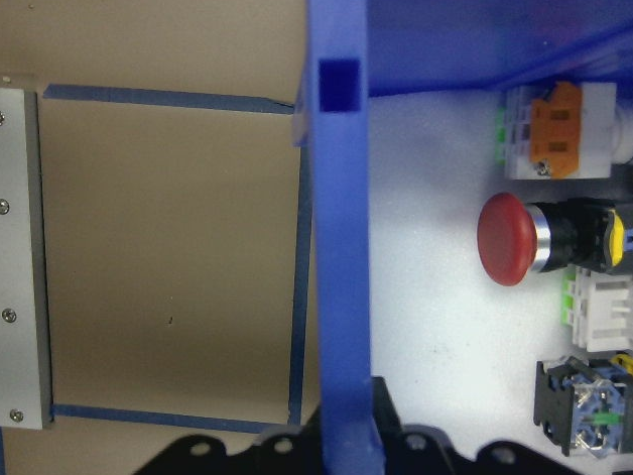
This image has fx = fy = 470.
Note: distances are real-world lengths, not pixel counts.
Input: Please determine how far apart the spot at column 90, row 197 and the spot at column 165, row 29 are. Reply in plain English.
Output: Straight-line distance, the spot at column 90, row 197 to the spot at column 165, row 29: 12.8 centimeters.
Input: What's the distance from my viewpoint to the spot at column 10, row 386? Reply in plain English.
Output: The spot at column 10, row 386 lies at roughly 35.4 centimeters from the camera.
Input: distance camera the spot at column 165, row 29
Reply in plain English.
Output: The camera is separated from the spot at column 165, row 29 by 31.0 centimeters.
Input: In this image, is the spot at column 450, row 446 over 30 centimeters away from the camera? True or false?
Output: false
